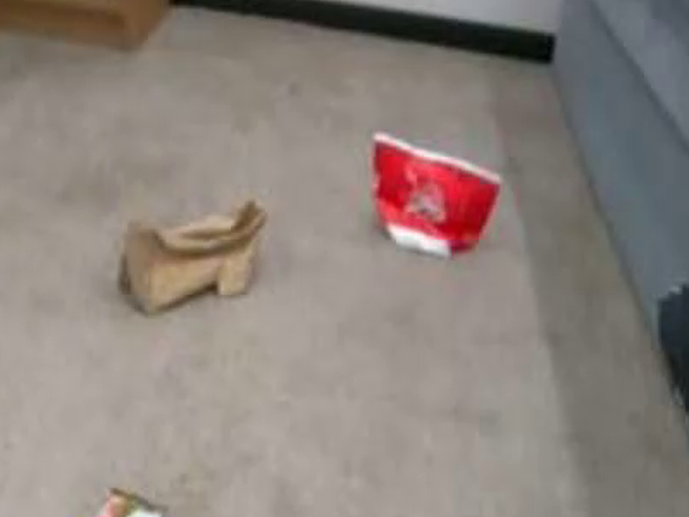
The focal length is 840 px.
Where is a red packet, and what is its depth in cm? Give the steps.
Location: (434, 199)
Endpoints: (375, 184), (486, 221)
Size in the image = √((486 − 375)² + (221 − 184)²) = 117 px
True size ≈ 14.2 cm
Distance from the camera = focal length × true size / size in the image = 840 × 14.2 / 117 = 101.9 cm
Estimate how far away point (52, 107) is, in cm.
133.2
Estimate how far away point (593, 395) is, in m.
0.858
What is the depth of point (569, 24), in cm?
155.9
